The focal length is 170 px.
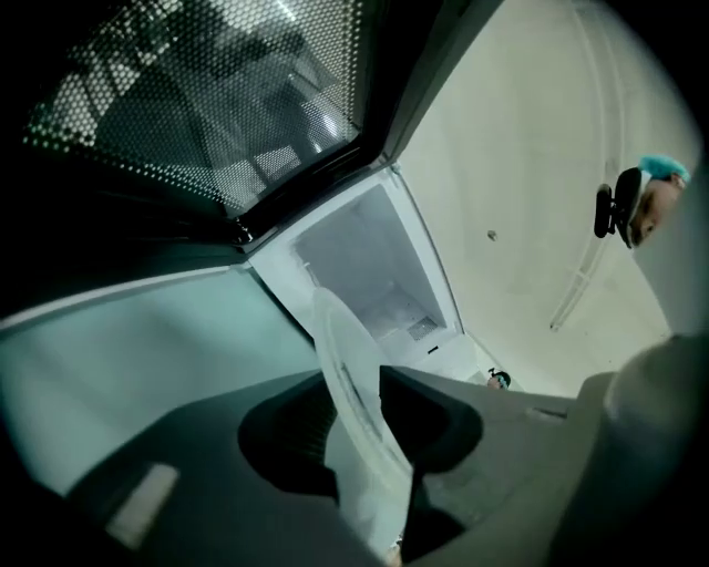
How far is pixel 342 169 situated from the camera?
0.145 meters

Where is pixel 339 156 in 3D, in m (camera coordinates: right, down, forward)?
(-0.016, -0.118, 0.133)

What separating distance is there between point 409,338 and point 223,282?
1.069 feet

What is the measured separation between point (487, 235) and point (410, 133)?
114.71 inches

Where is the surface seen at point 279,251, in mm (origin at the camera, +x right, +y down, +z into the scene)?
(-103, -43, 212)

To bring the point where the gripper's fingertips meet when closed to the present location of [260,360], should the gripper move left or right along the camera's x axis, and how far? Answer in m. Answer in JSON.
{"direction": "left", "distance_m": 0.106}

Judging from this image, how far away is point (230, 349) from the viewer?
12.4 cm

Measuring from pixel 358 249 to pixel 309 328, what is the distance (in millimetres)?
297

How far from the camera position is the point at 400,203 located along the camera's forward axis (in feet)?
0.685

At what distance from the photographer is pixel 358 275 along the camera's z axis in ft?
1.663

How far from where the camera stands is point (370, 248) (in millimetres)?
482

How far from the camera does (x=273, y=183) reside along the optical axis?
121 mm

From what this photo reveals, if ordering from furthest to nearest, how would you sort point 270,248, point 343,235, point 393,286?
point 393,286
point 343,235
point 270,248

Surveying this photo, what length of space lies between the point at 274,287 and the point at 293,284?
0.088 ft

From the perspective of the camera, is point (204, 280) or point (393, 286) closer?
point (204, 280)

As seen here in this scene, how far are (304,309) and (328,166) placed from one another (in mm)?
187

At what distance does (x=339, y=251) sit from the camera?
47.5cm

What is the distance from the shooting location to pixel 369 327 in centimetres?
43.3

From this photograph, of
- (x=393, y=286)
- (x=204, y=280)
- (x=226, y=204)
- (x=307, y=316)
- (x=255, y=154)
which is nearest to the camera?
(x=255, y=154)

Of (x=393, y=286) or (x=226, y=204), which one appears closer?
(x=226, y=204)

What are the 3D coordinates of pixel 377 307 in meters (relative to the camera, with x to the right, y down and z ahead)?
(0.062, 0.069, 0.491)

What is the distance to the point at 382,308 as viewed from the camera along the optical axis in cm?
47.2

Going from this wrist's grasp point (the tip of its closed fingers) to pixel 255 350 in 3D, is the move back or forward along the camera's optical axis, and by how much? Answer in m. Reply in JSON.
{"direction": "forward", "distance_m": 0.042}

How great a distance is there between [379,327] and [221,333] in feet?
1.124

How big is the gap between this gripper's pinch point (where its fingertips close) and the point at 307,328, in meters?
0.159

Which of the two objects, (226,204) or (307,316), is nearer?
(226,204)

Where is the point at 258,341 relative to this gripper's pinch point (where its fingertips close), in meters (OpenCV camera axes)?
(-0.116, 0.010, 0.055)
